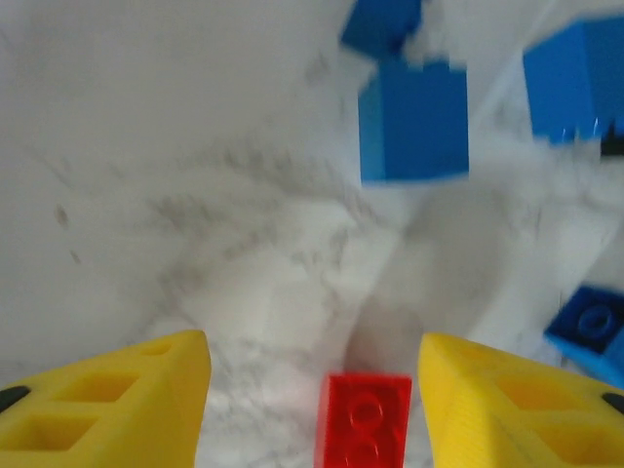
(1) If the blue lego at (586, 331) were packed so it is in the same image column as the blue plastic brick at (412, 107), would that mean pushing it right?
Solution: No.
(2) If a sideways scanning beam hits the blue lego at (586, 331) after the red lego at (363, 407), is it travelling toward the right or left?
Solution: Right.
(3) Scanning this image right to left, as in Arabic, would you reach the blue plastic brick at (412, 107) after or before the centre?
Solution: Before.
